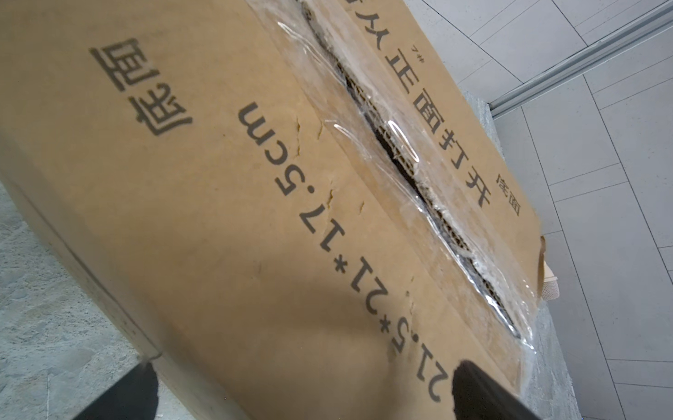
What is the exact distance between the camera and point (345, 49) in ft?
0.432

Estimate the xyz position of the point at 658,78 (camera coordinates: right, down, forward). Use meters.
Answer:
(0.594, -0.232, 0.634)

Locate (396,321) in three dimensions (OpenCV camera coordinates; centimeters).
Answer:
(2.1, 3.7, 11.4)

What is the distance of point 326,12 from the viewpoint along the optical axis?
0.429 ft

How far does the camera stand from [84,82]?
0.069 m

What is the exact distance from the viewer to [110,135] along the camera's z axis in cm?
7.0

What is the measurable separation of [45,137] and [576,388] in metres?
0.888

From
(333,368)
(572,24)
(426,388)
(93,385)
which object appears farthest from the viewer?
(572,24)

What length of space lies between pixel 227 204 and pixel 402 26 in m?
0.152

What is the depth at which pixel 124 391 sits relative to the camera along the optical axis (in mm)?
75

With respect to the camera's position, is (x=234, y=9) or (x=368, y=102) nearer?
(x=234, y=9)

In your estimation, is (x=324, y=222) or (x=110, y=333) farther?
(x=110, y=333)

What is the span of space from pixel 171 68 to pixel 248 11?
0.041 metres

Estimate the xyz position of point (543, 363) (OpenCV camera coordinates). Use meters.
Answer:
(0.359, 0.250, 0.585)

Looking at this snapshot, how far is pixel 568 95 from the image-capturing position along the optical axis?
73.9 centimetres

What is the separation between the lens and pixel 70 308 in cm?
18.7

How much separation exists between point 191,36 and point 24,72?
1.73 inches

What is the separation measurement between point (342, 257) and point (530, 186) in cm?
81.5

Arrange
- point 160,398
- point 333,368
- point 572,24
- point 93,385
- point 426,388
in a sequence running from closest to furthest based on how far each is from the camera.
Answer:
1. point 333,368
2. point 426,388
3. point 93,385
4. point 160,398
5. point 572,24

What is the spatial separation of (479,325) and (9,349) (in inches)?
10.26

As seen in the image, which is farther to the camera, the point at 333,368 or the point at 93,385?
the point at 93,385

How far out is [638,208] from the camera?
2.090 feet

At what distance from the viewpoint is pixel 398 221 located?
130 millimetres
